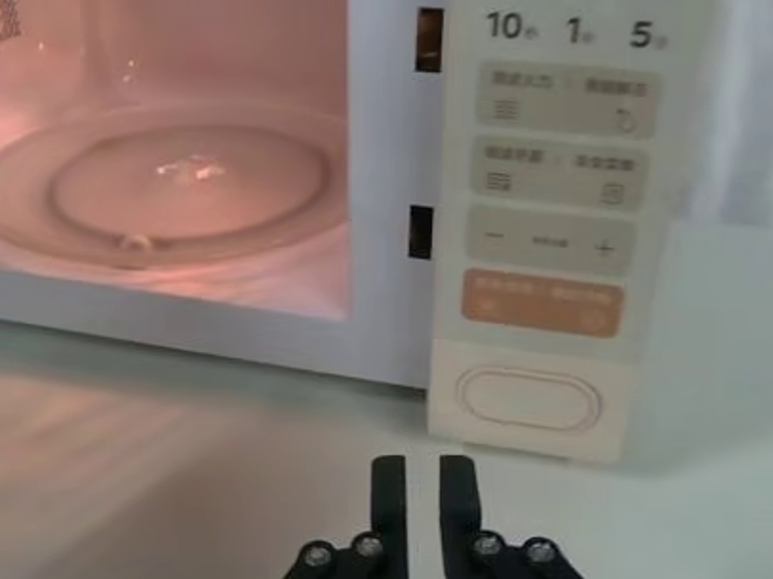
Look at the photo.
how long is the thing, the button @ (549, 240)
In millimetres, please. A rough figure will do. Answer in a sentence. At its longest, the button @ (549, 240) measures roughly 58 mm.
